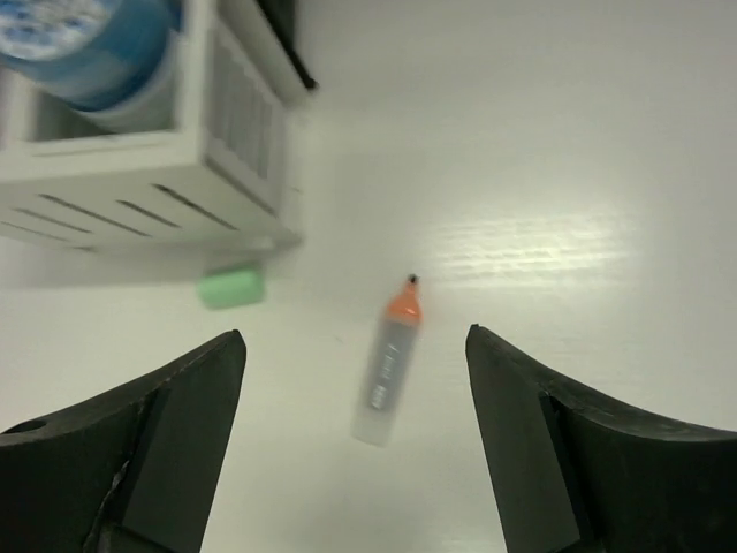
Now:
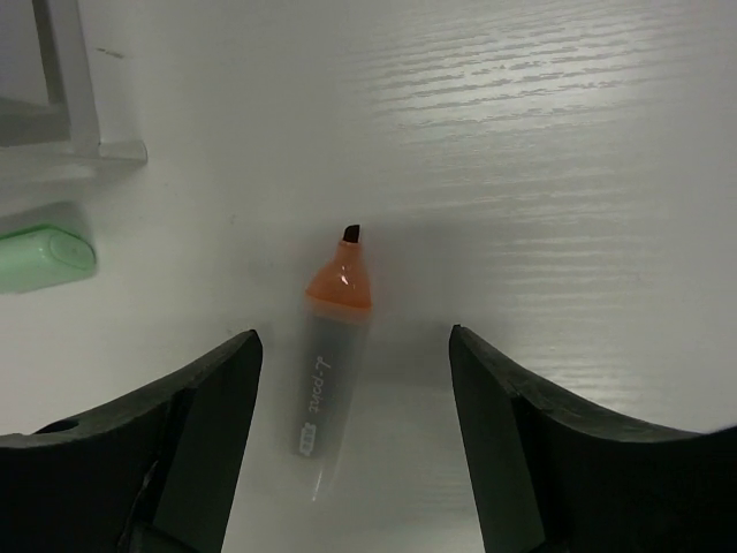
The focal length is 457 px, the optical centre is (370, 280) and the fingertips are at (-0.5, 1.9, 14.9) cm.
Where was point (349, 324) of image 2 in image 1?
[407, 325]
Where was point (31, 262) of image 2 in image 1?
[238, 287]
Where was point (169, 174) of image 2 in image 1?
[316, 253]
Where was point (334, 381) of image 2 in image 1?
[398, 361]
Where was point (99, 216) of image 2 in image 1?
[272, 270]
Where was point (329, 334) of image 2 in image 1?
[396, 331]
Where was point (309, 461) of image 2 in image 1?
[377, 412]
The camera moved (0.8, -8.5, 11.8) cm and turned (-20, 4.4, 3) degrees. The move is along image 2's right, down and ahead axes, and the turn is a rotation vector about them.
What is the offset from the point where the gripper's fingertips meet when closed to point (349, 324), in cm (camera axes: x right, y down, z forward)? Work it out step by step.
In image 1: (407, 325)
Lens distortion: small
Without the rotation = (407, 325) rotated by (20, -4.4, -3) degrees = (370, 162)
Parallax in y = 162 - 324 = -162 px
Pixels from centre = 162 - 280 = -118 px
Depth = (focal length * move down - pixels from centre * move ahead) / parallax = (457 * (-8.5) - (-118) * 11.8) / (-162) = (-3884.5 - (-1392.4)) / (-162) = -2492.1 / (-162) = 15.4 cm
Right of the camera = (x - centre x) * depth / focal length = (349 - 370) * 15.4 / 457 = -0.7 cm
Down from the camera = (y - centre y) * depth / focal length = (324 - 280) * 15.4 / 457 = 1.5 cm
Offset = (right, down, depth) - fingertips = (-0.7, 1.5, 15.4) - (-0.5, 1.9, 14.9) = (-0.2, -0.4, 0.5) cm
Is that point where the fingertips would close? maybe
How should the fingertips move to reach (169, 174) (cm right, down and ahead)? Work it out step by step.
In image 1: (316, 253)
Lens distortion: small
Without the rotation = (316, 253) rotated by (20, -4.4, -3) degrees = (267, 85)
Parallax in x = 267 - 169 = 98 px
Pixels from centre = 267 - 370 = -103 px
Depth = (focal length * move right - pixels from centre * move ahead) / parallax = (457 * 0.8 - (-103) * 11.8) / 98 = (365.6 - (-1215.4)) / 98 = 1581 / 98 = 16.1 cm
Right of the camera = (x - centre x) * depth / focal length = (169 - 370) * 16.1 / 457 = -7.1 cm
Down from the camera = (y - centre y) * depth / focal length = (174 - 280) * 16.1 / 457 = -3.7 cm
Offset = (right, down, depth) - fingertips = (-7.1, -3.7, 16.1) - (-0.5, 1.9, 14.9) = (-6.6, -5.6, 1.2) cm
Is that point where the fingertips would close? no
